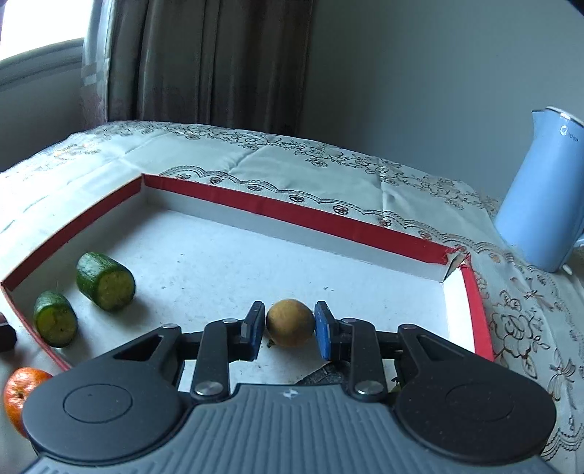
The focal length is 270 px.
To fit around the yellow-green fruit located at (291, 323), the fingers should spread 23 mm.
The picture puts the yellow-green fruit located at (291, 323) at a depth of 121 mm.
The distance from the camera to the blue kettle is 289 mm.
